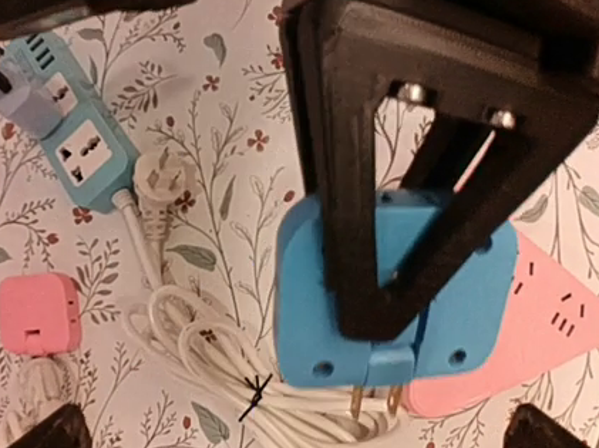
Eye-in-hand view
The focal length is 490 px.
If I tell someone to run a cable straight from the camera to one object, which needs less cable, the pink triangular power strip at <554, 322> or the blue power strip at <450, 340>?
The blue power strip.

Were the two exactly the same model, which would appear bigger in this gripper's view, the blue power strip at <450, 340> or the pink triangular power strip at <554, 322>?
The blue power strip.

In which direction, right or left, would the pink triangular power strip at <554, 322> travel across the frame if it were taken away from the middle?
Right.

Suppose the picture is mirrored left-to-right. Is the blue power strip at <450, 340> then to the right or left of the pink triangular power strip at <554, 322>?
Right.

